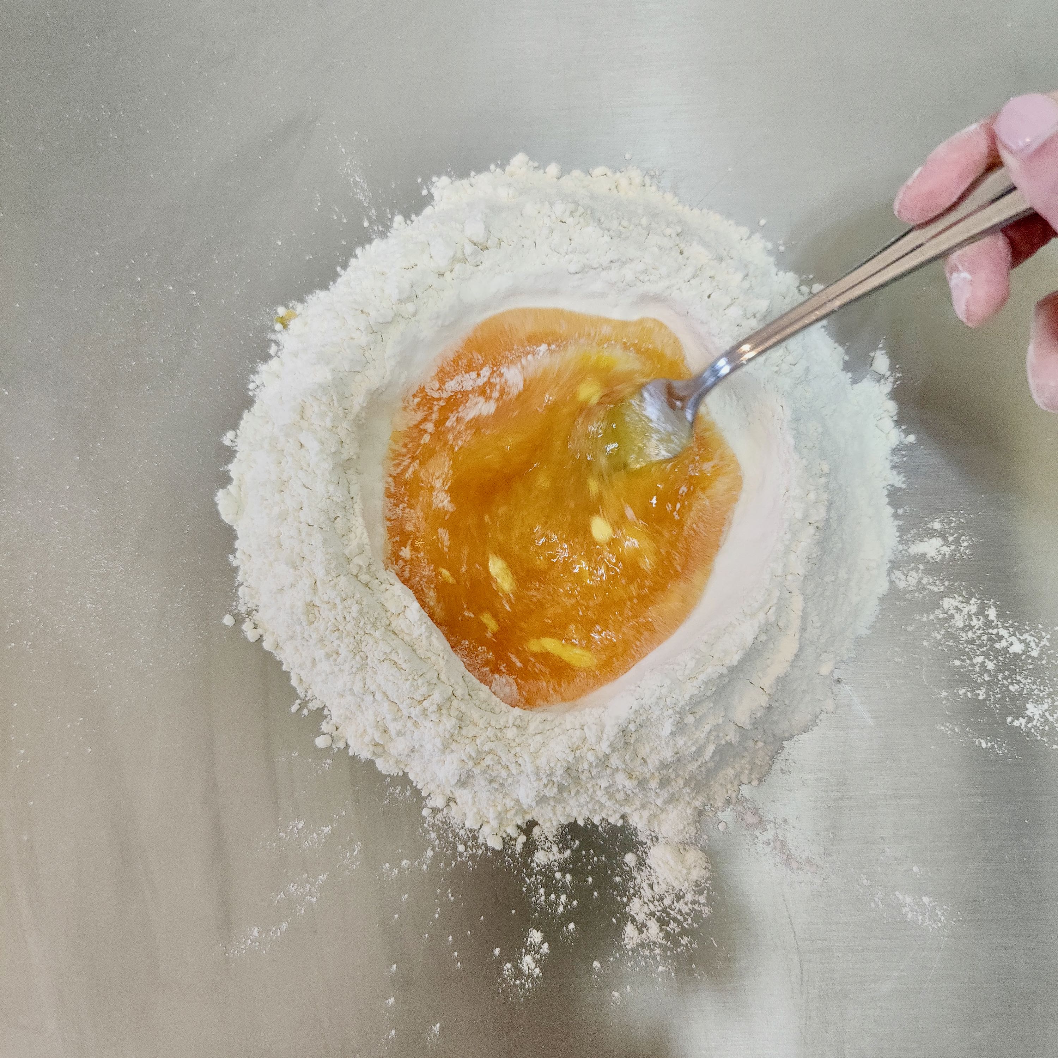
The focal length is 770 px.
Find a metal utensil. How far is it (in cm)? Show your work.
Location: (880, 270)
Edge pixels: (617, 444), (1014, 187)
Span in pixels = sqrt((1014 - 617)**2 + (444 - 187)**2) = 473 px
Physical span ~ 14.4 cm
Depth = focal length * physical span / span in pixels = 770 * 14.4 / 473 = 23.4 cm
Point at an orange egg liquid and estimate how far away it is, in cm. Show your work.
Location: (550, 503)
Edge pixels: (534, 309), (566, 699)
Span in pixels = sqrt((566 - 534)**2 + (699 - 309)**2) = 391 px
Physical span ~ 15.4 cm
Depth = focal length * physical span / span in pixels = 770 * 15.4 / 391 = 30.3 cm
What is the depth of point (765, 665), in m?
0.282
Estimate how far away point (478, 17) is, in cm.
30.9
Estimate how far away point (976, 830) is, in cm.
29.3
